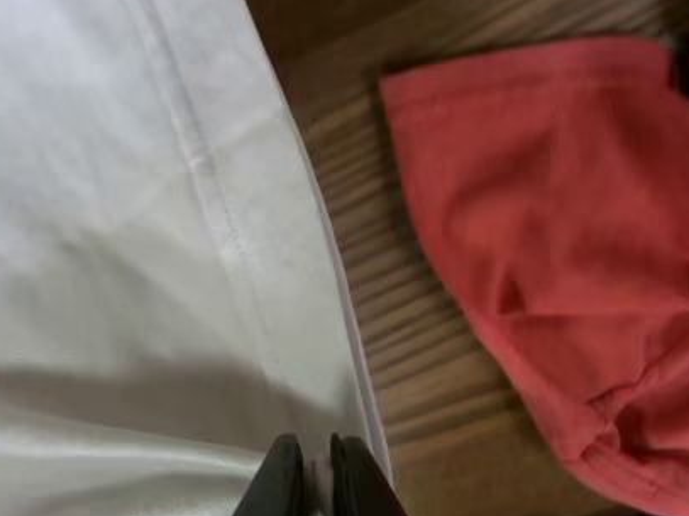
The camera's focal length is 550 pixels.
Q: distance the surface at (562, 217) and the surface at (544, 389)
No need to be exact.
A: My estimate is 3 inches.
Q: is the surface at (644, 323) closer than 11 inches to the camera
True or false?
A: True
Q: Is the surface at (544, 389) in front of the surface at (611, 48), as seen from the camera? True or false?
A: False
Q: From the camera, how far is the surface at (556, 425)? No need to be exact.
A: Roughly 8 inches from the viewpoint.
